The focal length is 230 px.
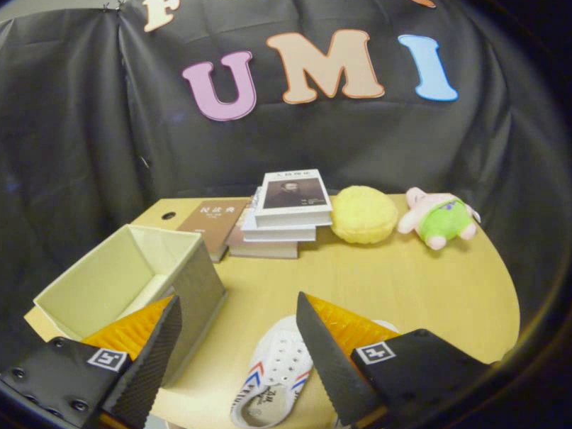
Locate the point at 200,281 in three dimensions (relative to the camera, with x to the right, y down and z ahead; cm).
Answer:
(-13.1, 12.4, 33.4)

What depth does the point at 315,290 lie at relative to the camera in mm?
432

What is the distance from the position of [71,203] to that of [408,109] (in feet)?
4.361

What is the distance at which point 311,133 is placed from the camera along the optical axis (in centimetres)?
81.4

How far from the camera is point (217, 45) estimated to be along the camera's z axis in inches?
25.24

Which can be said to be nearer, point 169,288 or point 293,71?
point 169,288

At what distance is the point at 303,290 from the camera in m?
0.434

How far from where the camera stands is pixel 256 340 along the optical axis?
13.15 inches

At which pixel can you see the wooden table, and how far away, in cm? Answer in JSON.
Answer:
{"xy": [419, 293], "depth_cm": 38.0}

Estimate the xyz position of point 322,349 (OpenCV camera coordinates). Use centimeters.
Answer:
(2.1, 7.5, 9.5)

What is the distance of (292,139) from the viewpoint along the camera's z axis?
33.27 inches

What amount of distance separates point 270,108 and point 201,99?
0.302 m

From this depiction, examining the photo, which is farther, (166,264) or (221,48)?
(221,48)

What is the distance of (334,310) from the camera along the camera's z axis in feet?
0.397

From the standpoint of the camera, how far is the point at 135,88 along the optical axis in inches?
29.52

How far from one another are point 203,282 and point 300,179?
0.435 metres

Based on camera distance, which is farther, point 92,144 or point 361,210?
point 92,144

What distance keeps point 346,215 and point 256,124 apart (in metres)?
0.569
